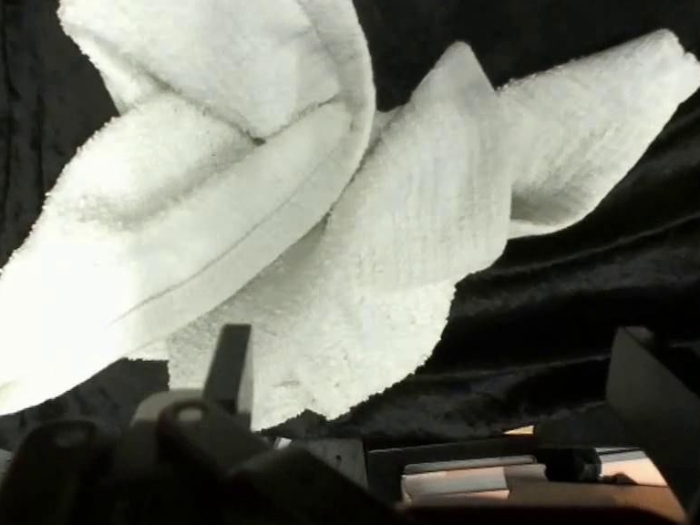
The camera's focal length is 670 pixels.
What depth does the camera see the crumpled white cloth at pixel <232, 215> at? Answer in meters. 0.237
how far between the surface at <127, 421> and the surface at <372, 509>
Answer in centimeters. 26.3
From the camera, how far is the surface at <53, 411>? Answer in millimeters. 314
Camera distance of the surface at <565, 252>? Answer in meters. 0.296
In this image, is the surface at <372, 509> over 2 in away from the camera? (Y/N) Y.
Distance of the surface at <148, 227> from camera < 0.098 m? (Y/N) N.
